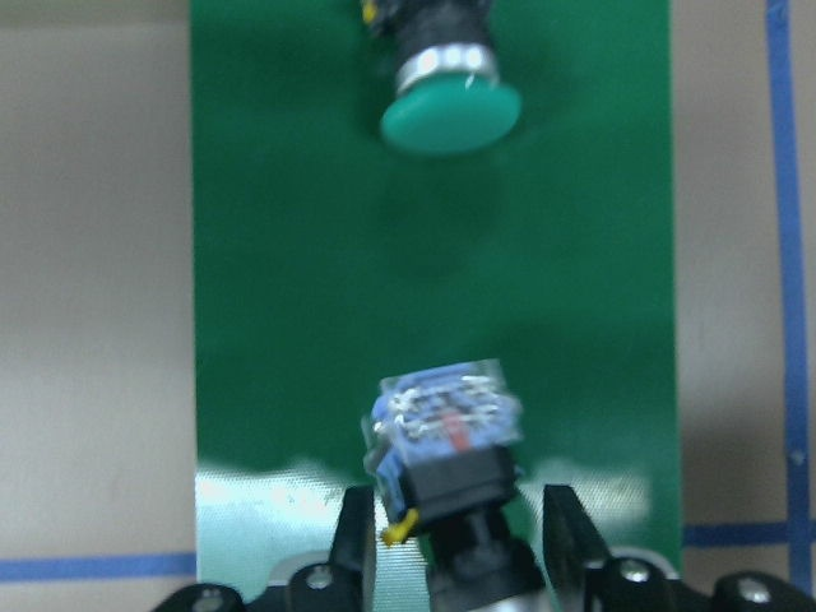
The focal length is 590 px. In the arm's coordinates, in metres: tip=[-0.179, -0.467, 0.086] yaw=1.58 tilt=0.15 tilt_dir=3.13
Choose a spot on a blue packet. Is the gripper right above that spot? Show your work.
Blue packet: pixel (445, 427)
Where the gripper would land: (457, 520)
Offset right in the picture ~ -0.003 m
Offset up in the picture ~ 0.027 m
Picture right, in the arm's axes = (cos(yaw), sin(yaw)) = (cos(1.58), sin(1.58)) = (-0.009, 1.000)
Picture up, in the arm's axes = (-sin(yaw), cos(yaw)) = (-1.000, -0.009)
Move = offset right * picture right + offset up * picture up = -0.003 * (-0.009, 1.000) + 0.027 * (-1.000, -0.009) = (-0.027, -0.003) m
New position = tip + move = (-0.179, -0.467) + (-0.027, -0.003) = (-0.206, -0.470) m
Length of the move = sqrt((-0.027)**2 + (-0.003)**2) = 0.027 m
Lined up (within 0.02 m)? 0.027 >= 0.02, so no
